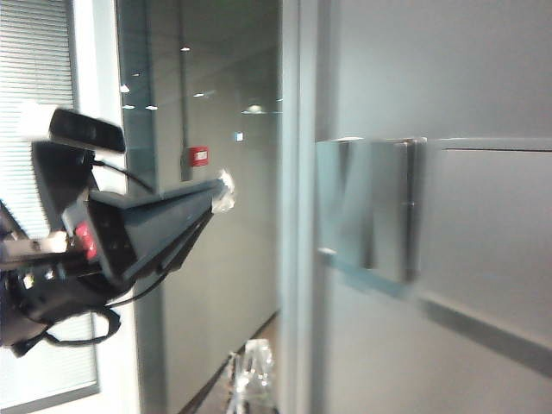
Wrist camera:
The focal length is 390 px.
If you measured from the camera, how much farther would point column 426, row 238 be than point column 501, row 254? 36 millimeters
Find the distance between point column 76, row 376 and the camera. 1898 millimeters
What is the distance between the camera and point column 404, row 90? 255 millimeters
